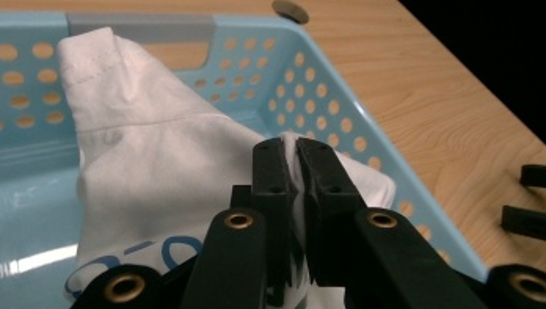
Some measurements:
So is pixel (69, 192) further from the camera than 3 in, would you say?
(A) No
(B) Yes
(B) Yes
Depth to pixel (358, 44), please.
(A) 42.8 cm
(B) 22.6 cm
(A) 42.8 cm
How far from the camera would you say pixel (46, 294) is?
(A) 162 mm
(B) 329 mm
(A) 162 mm
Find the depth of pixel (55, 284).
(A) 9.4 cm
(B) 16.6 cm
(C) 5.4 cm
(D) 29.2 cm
(B) 16.6 cm
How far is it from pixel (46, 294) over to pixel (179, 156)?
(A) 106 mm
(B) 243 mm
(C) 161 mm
(A) 106 mm
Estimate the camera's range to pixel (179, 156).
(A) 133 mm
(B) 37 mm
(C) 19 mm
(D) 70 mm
(A) 133 mm
